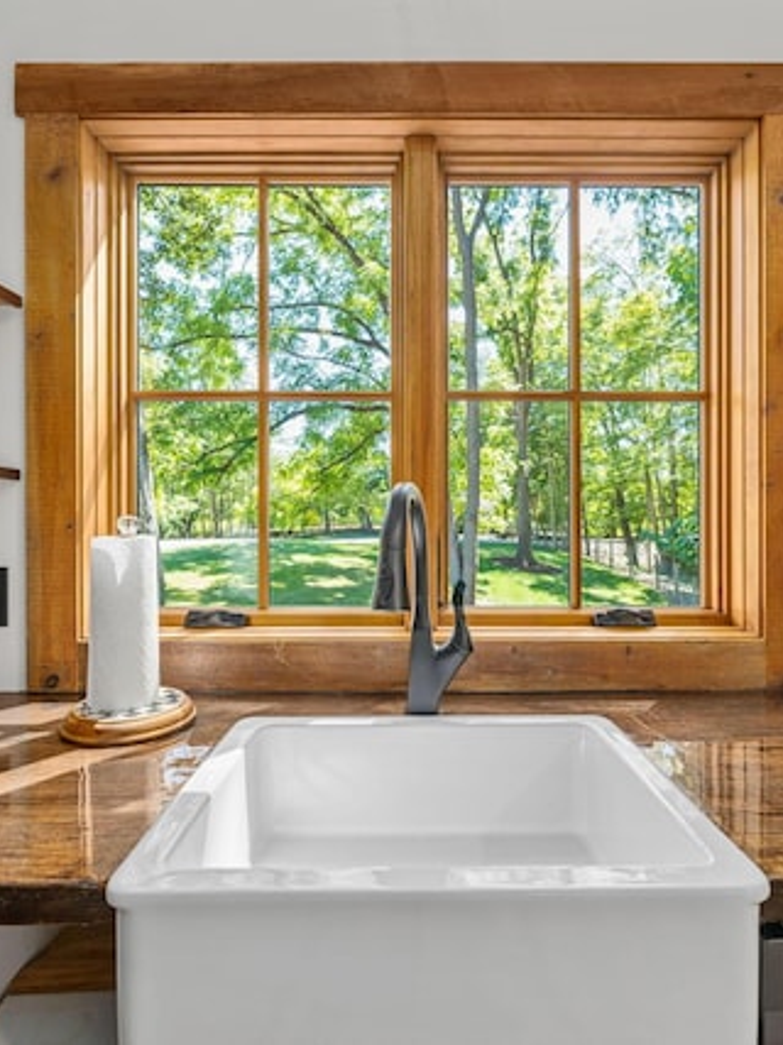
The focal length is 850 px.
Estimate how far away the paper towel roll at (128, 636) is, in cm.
129.0
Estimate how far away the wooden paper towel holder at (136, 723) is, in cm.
127.0
